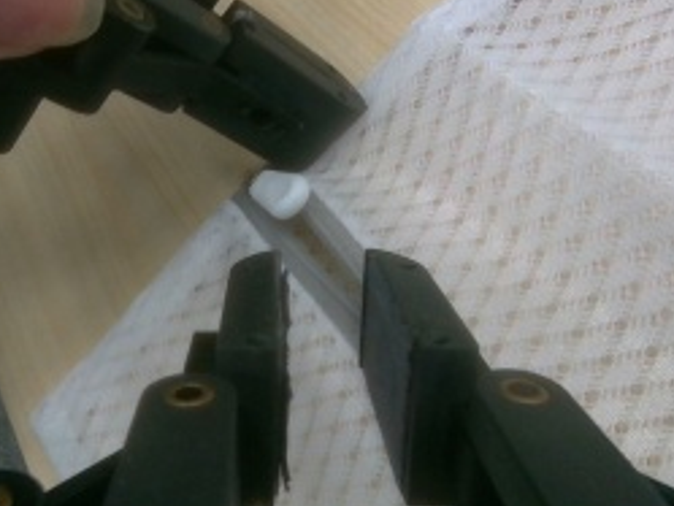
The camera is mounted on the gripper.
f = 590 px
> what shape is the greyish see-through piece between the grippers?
long, narrow and straight
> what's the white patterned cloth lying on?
a light wood-look surface
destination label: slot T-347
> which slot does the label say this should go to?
it should go to slot T-347.
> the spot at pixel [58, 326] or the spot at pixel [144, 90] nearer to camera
the spot at pixel [144, 90]
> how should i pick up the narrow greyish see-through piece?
grip it gently by its sides so you don't squash or crack it.
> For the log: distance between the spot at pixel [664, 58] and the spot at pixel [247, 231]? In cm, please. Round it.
roughly 10 cm
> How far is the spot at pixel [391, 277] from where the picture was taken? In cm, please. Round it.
roughly 9 cm
